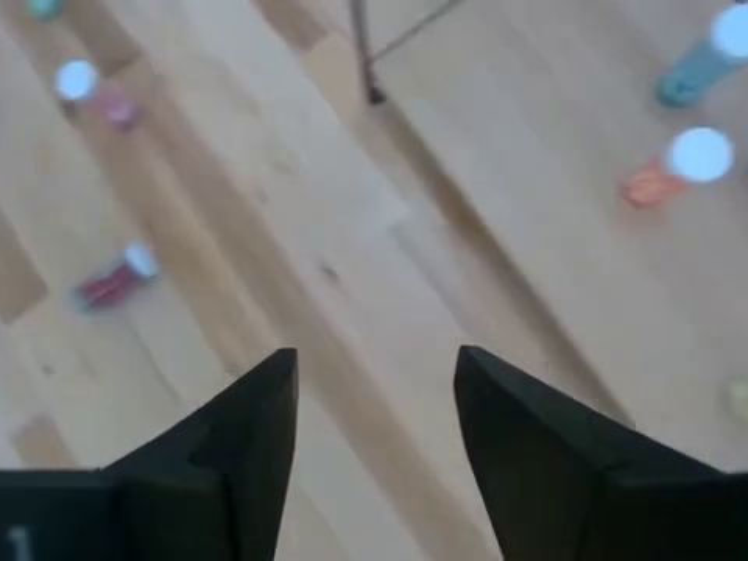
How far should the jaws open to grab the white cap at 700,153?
Approximately 27 mm
